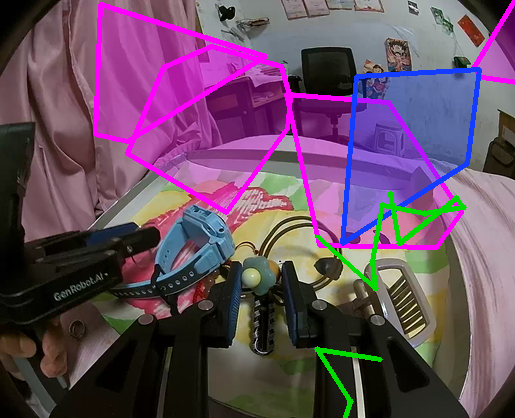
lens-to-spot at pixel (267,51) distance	136 centimeters
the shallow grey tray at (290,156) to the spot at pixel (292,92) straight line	138 centimeters
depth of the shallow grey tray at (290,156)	25 centimeters
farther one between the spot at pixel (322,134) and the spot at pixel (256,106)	the spot at pixel (322,134)
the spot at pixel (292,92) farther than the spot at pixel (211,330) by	123 centimeters
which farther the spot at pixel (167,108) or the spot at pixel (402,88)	the spot at pixel (402,88)
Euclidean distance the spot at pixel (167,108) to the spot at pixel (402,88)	188 centimeters
